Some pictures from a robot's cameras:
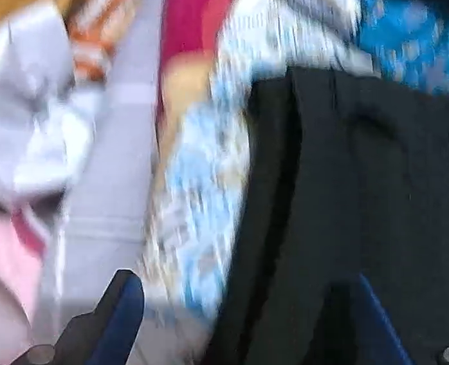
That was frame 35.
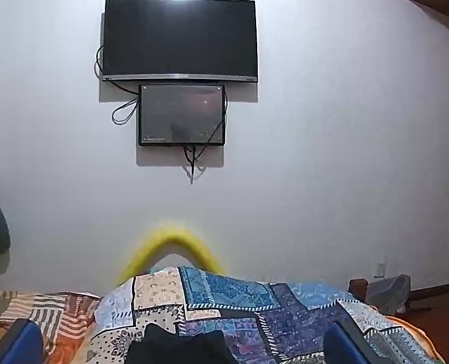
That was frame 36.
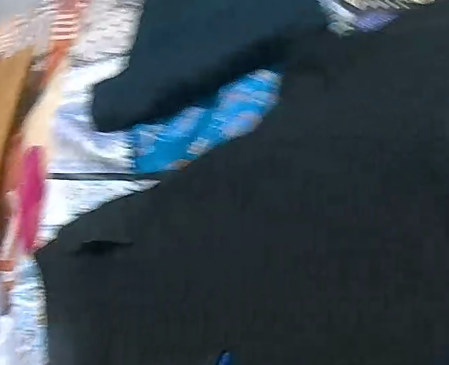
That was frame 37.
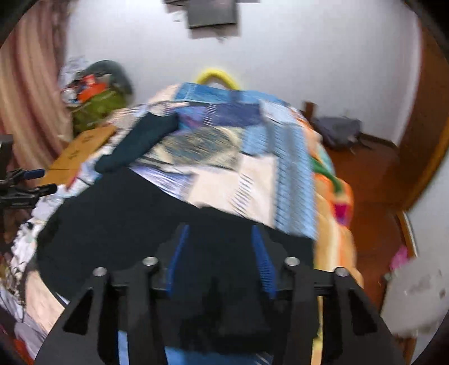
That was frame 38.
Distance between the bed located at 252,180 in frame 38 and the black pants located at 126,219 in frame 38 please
256 millimeters
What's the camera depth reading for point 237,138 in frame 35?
179 millimeters
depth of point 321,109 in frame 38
1318 millimeters
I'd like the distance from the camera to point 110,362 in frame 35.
81 millimeters
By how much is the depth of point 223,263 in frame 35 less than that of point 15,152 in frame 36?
1281 millimeters
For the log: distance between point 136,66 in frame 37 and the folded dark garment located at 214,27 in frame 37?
92 millimeters
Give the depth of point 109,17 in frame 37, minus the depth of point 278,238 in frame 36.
-1207 millimeters
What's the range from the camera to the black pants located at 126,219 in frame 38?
246 millimeters
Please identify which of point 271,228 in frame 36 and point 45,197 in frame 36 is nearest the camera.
point 45,197 in frame 36
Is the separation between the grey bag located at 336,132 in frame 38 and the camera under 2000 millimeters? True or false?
true
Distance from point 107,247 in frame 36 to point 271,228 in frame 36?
849 millimeters
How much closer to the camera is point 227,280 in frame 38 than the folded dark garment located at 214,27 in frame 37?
213 millimeters
